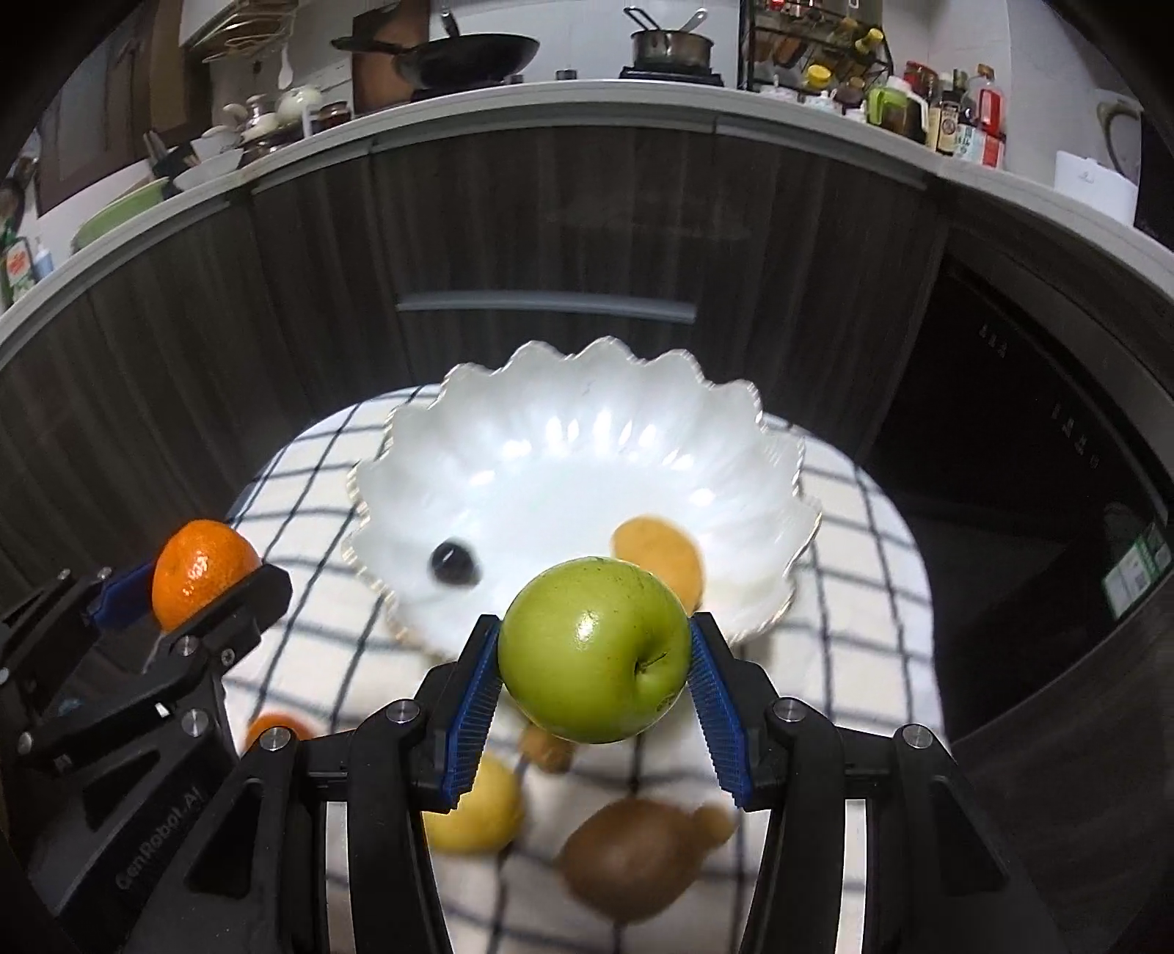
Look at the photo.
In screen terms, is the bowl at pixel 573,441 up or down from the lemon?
up
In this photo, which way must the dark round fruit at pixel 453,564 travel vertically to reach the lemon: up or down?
down
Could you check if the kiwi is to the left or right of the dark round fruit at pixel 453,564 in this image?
right
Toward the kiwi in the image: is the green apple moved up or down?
down
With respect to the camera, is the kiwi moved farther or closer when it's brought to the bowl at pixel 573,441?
farther
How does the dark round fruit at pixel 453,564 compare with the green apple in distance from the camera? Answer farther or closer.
farther
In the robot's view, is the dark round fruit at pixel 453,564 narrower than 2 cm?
no
